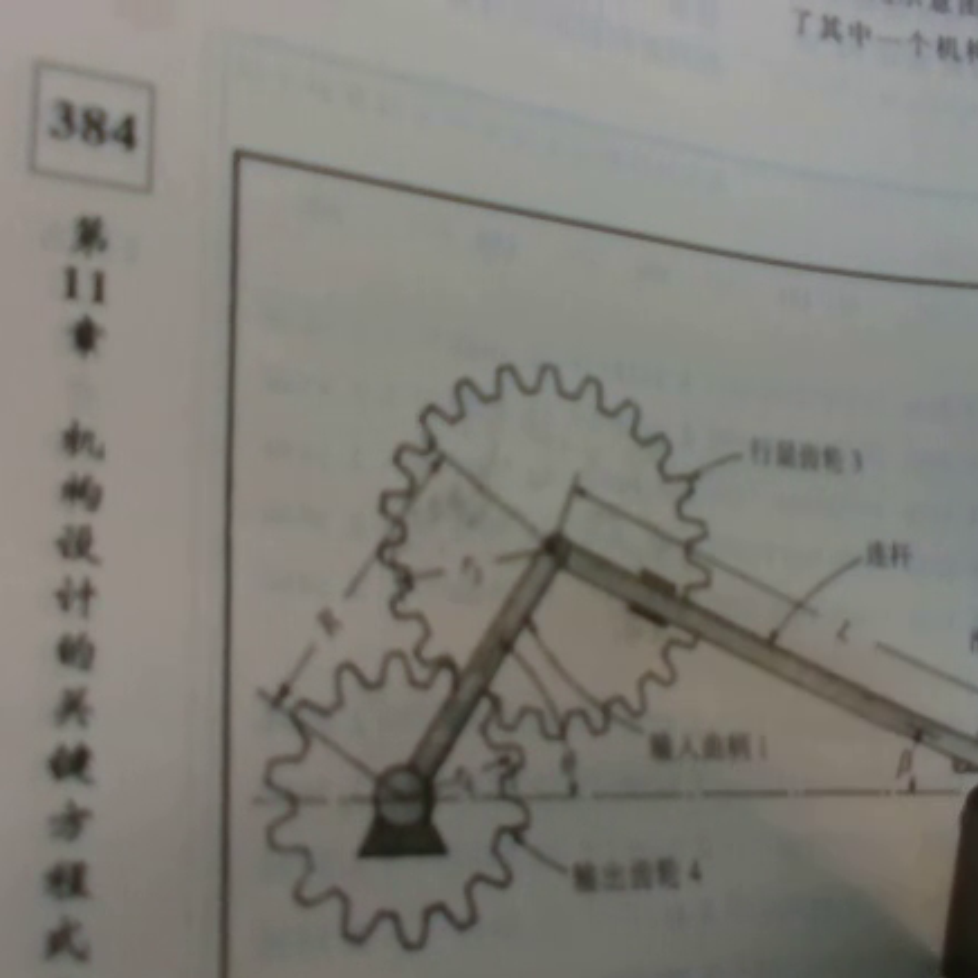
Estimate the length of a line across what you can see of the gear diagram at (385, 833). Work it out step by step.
Real size ≈ 2.3 cm
Opposite edges: (351, 941), (438, 667)
Size in pixels = √((438 - 351)² + (941 - 667)²) = 287 px
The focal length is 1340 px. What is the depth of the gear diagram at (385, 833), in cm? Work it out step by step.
Depth = focal length · real size / size in pixels = 1340 · 2.3 / 287 = 10.7 cm
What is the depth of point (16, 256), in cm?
10.7
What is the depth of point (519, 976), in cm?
10.9
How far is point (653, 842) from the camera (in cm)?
11.7
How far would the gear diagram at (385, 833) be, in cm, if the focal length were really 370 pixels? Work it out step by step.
Depth = focal length · real size / size in pixels = 370 · 2.3 / 287 = 3.0 cm
